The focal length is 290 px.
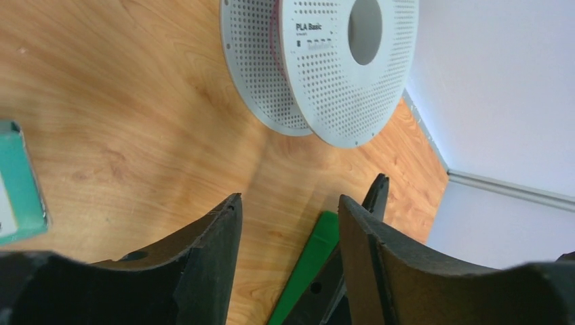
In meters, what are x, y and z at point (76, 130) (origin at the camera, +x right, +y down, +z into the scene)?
(-0.125, -0.020, 0.167)

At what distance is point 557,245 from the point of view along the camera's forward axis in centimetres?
70.2

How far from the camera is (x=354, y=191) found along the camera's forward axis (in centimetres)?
43.2

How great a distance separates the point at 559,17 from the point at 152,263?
0.383 meters

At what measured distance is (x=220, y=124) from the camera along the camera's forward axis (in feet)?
0.780

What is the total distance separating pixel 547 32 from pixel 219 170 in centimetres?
34.8

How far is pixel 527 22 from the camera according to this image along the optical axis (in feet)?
0.942

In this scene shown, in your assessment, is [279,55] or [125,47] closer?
[125,47]

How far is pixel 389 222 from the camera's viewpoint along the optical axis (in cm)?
56.5

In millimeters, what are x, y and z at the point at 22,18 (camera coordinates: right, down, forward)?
(-131, -71, 142)

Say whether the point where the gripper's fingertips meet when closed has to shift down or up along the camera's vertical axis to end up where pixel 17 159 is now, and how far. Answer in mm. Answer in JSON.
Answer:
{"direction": "up", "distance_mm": 20}

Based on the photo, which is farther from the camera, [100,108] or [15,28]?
[100,108]

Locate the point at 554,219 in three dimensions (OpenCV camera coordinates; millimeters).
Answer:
(649, 135, 717)

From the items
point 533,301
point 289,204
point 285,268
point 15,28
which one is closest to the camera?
point 533,301

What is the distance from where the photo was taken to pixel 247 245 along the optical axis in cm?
29.4

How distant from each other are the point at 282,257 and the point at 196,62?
23.1 cm

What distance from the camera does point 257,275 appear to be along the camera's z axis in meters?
0.316

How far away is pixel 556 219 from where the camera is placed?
0.716 metres

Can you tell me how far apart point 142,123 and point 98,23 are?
6.1 centimetres

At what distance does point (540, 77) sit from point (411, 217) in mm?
382

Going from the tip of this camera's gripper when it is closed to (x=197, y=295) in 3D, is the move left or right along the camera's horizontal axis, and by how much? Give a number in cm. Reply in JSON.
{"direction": "left", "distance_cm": 2.4}

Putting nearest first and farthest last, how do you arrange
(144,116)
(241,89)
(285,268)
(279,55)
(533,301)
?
(533,301) < (144,116) < (241,89) < (279,55) < (285,268)

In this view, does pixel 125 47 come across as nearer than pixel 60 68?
No

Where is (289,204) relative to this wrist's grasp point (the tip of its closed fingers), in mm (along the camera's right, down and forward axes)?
(-3, 26, 177)

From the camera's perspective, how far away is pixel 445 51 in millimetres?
373

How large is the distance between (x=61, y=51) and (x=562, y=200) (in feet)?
3.166

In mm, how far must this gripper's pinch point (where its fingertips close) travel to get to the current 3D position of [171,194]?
115
